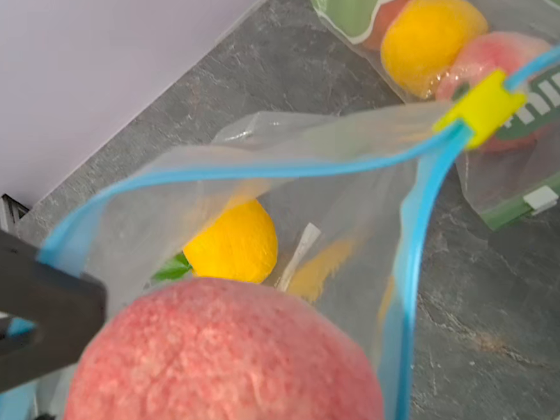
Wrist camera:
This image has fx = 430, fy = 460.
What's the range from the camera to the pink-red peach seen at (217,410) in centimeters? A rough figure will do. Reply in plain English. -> The estimated depth of the pink-red peach seen at (217,410) from the camera is 7 cm.
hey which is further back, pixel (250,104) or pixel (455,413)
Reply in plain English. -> Of pixel (250,104) and pixel (455,413), the more remote from the camera is pixel (250,104).
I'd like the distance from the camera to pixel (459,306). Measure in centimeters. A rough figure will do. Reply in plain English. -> Pixel (459,306) sits 32 cm from the camera.
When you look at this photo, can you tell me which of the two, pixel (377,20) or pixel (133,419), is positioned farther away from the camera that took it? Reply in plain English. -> Of pixel (377,20) and pixel (133,419), the one with the larger depth is pixel (377,20).
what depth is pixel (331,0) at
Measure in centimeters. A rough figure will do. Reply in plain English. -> The distance from the camera to pixel (331,0) comes out to 42 cm.
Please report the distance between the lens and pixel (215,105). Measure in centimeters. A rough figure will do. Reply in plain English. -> In this image, the depth of pixel (215,105) is roughly 49 cm.
